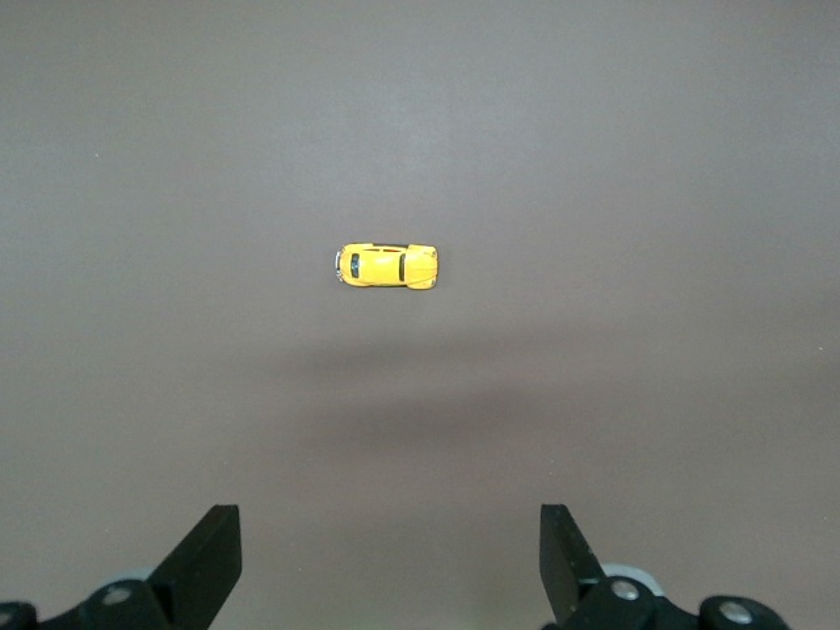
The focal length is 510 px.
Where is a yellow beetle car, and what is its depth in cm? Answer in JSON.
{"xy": [362, 263], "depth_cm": 54.0}
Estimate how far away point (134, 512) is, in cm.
62.0
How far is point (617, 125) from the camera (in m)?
0.54
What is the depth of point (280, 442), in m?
0.61
